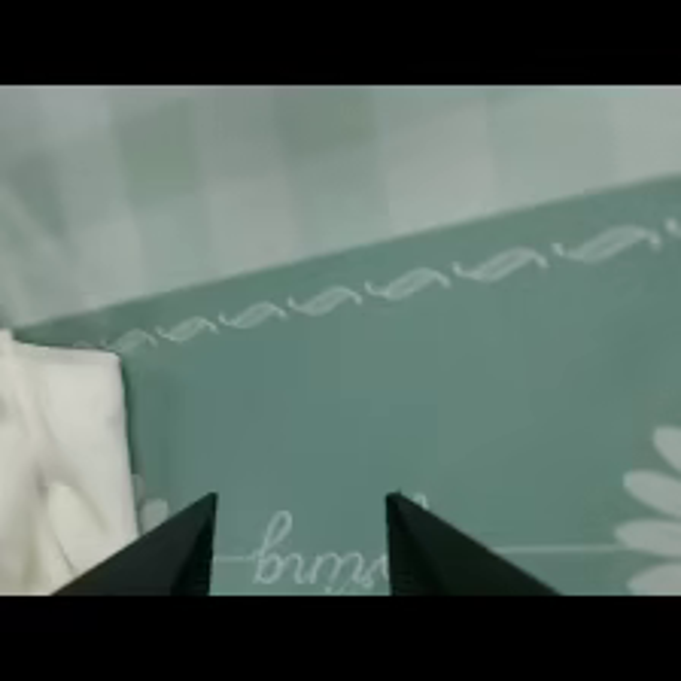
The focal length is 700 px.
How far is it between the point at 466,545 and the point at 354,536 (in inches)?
6.02

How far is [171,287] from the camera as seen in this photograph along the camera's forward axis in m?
0.320

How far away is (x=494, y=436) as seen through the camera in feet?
0.875

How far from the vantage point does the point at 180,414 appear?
0.334 metres

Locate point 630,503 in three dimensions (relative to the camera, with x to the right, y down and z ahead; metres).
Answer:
(0.120, 0.044, 0.249)

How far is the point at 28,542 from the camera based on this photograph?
406mm

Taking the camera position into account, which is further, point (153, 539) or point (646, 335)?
point (646, 335)

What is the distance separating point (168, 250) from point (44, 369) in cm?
10.3

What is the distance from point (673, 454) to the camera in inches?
9.44

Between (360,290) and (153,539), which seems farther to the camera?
(360,290)

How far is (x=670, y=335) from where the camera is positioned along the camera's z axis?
0.234 metres

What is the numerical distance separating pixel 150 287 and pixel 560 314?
0.594 feet

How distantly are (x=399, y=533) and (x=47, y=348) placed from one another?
0.247m

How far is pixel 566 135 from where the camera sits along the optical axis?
236 mm

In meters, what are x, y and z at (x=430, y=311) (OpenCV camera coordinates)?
(0.052, -0.026, 0.269)

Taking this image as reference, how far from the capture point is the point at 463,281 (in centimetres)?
26.1

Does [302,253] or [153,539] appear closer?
[153,539]

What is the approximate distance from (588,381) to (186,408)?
17.7cm

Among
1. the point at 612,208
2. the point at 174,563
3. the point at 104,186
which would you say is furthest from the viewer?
the point at 104,186

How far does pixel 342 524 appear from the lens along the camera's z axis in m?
0.307

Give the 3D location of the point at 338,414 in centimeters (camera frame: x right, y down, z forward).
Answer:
(1.8, 1.5, 29.6)

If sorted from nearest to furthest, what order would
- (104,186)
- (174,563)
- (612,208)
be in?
(174,563)
(612,208)
(104,186)

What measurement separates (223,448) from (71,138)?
0.531 ft
